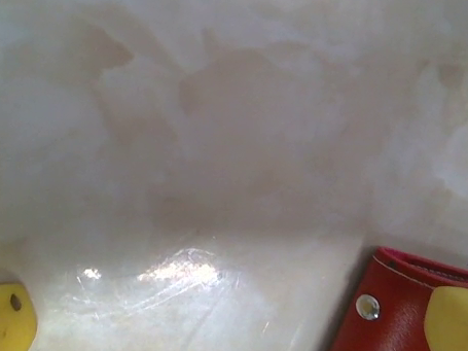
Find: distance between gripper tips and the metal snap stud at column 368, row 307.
4.9 centimetres from the fingertips.
